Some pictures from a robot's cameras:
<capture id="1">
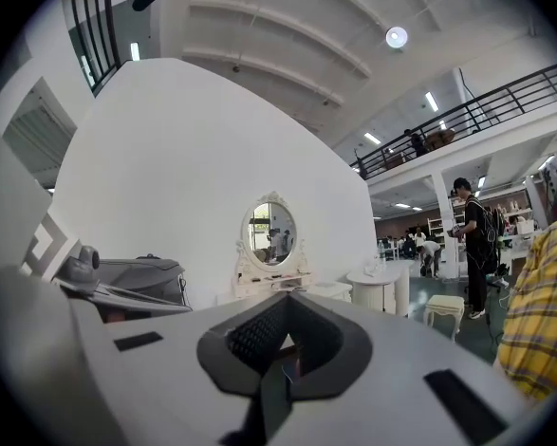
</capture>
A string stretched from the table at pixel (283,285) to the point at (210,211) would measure 0.84 m.
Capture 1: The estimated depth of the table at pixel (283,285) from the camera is 1.15 m.
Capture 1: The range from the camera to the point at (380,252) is 1.54 m.
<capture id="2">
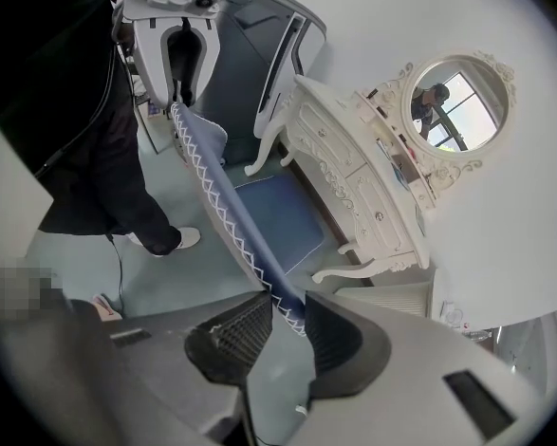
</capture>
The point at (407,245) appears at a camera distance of 0.43 m.
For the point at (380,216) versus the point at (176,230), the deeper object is the point at (176,230).
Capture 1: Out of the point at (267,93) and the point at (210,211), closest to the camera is the point at (210,211).
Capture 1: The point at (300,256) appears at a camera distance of 1.30 m.
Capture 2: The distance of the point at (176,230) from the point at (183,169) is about 0.47 m.
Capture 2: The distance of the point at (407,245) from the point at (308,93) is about 0.73 m.
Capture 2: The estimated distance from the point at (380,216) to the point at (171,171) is 1.25 m.
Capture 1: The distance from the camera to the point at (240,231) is 1.13 m.
